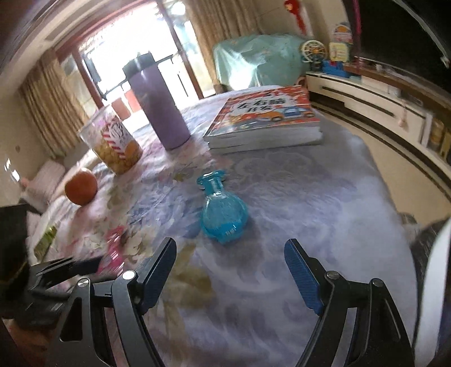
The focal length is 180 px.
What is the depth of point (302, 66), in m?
1.15
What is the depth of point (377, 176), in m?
0.13
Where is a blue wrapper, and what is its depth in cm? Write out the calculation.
Location: (221, 212)
Edges: (202, 210), (245, 203)
Size in the image = √((245 - 202)² + (210 - 203)²) = 44 px
Physical size ≈ 3.9 cm
Distance from the camera = focal length × physical size / size in the image = 180 × 3.9 / 44 = 16.0 cm
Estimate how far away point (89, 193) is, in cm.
30.9
